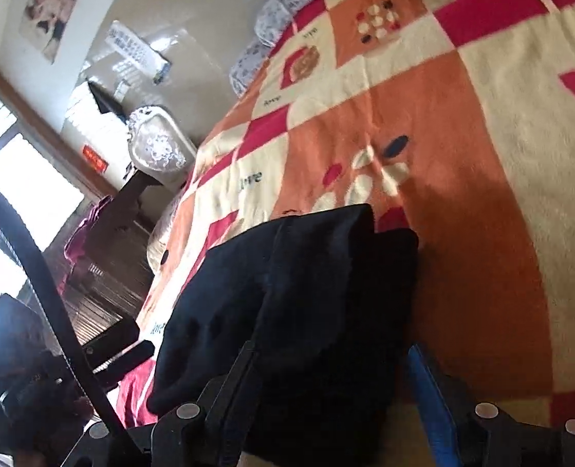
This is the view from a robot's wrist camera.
Camera-to-white chair at x=159, y=145 range, in cm? Tell me briefly. Answer: Depth: 171.7 cm.
Tell me the distance from the viewpoint to the point at x=80, y=190. Use cm. Answer in a sentence. Answer: It's roughly 235.9 cm from the lens.
Which is the more faraway one, the point at x=222, y=38 or the point at x=210, y=146? Answer in a sentence. Answer: The point at x=222, y=38 is further away.
Measure the straight-line distance from the white chair at x=159, y=145 to the point at x=174, y=433. Use cm. Answer in a sentence. Answer: They're about 190.2 cm apart.
I'd like the distance from the camera to the point at x=141, y=418. Use cm. Answer in a sentence. Answer: Its depth is about 27.8 cm.
what depth is the point at x=174, y=433 at
Use cm. Answer in a sentence. Answer: I'd estimate 6.2 cm.
Looking at this photo, what's the depth of the point at x=557, y=218, in cm? Tell me briefly. Answer: 10.6 cm.
